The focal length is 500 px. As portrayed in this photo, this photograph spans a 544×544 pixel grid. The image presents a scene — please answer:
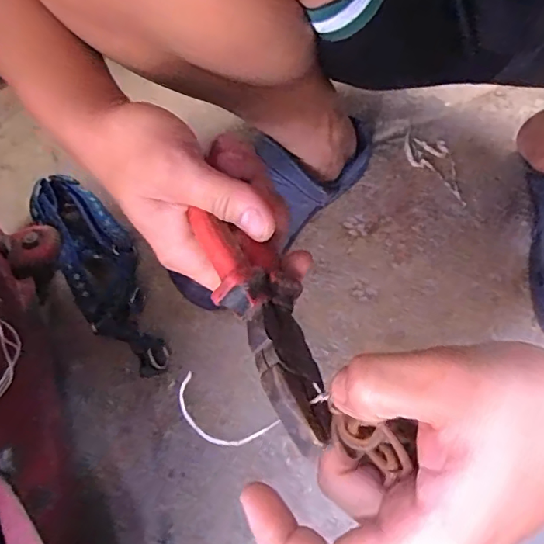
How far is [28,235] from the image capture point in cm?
50.5

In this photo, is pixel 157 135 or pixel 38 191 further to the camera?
pixel 38 191

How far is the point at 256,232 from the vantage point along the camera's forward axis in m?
0.259

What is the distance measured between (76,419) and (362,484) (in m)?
0.327

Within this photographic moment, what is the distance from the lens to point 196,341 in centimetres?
50.7

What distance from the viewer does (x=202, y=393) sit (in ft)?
1.566

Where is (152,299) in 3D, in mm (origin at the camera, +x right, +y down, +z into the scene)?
(-127, 29, 529)

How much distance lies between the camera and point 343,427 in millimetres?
219

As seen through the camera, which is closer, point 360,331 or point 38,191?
point 360,331

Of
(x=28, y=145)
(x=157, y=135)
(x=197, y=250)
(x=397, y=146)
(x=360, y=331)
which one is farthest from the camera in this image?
(x=28, y=145)

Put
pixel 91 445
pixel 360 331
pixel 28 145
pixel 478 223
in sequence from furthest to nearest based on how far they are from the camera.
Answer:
1. pixel 28 145
2. pixel 478 223
3. pixel 360 331
4. pixel 91 445

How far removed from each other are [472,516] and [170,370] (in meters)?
0.357

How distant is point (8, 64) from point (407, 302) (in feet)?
1.318

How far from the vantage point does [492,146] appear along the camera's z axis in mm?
602

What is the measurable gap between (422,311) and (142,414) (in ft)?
0.958

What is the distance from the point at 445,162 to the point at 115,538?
515 millimetres

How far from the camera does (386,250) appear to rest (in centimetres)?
54.3

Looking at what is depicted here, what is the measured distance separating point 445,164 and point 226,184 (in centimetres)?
41.7

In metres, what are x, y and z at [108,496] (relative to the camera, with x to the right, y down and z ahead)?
(-0.140, 0.191, 0.432)

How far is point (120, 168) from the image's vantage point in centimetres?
26.2

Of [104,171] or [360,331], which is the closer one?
[104,171]

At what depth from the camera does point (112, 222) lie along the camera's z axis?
56.6 cm

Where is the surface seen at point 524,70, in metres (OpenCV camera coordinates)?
(0.211, -0.169, 0.410)
